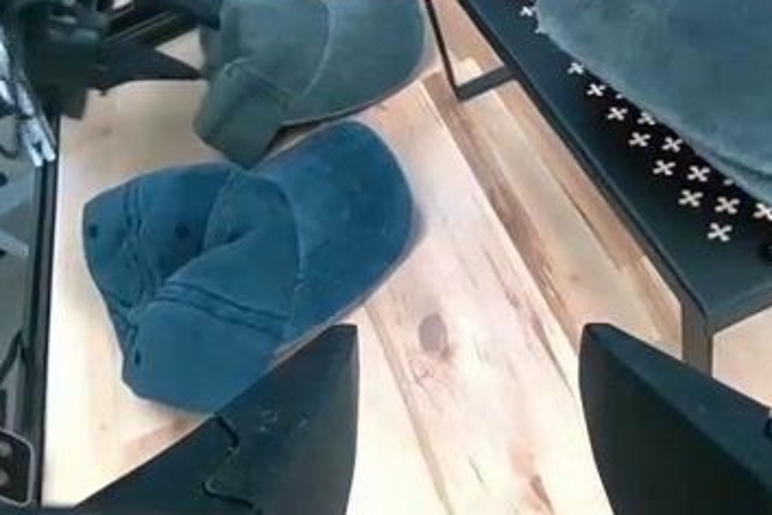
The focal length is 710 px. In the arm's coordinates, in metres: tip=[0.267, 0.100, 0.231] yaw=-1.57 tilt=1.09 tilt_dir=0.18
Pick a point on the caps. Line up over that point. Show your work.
Caps: pixel (247, 252)
Spot straight below the gripper: below the image
Gap right in the image: about -0.181 m
Gap up in the image: about 0.204 m
Image right, in the arm's axes = (cos(yaw), sin(yaw)) = (cos(-1.57), sin(-1.57)) = (0.001, -1.000)
Image up, in the arm's axes = (-sin(yaw), cos(yaw)) = (1.000, 0.001)
Move = gap right * image right + gap up * image up = -0.181 * (0.001, -1.000) + 0.204 * (1.000, 0.001) = (0.204, 0.181) m
Goal = tip + move = (0.267, 0.100) + (0.204, 0.181) = (0.471, 0.281) m
Distance to move = sqrt(0.204^2 + 0.181^2) = 0.273 m
Lined up before the move (within 0.02 m)? 0.273 >= 0.02, so no
